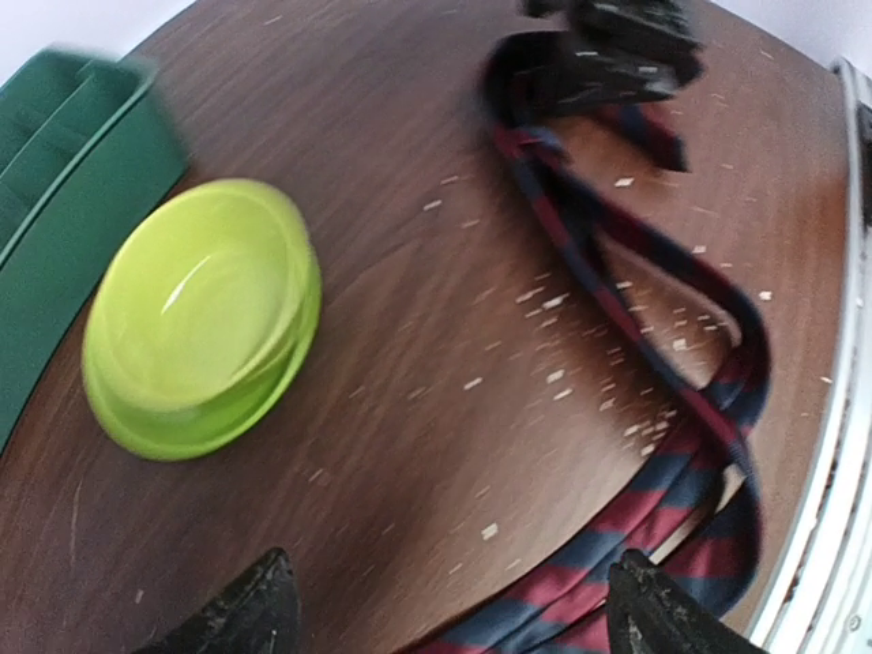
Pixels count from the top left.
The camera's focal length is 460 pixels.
what correction lines the end effector up with the bowl located at <198, 314>? horizontal and vertical
Use a full sentence.
=> Aligning the claw with the bowl located at <198, 314> in the tool frame takes 138 millimeters left and 8 millimeters up.
What depth does the camera see the bowl located at <198, 314> at? Use a full sentence.
=> The picture puts the bowl located at <198, 314> at a depth of 223 millimeters.
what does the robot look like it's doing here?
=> It seems to be handling a striped necktie on a table.
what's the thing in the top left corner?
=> A dark green plastic bin with dividers
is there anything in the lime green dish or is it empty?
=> Empty
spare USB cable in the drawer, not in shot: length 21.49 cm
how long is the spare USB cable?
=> The spare USB cable is 21.49 cm long.
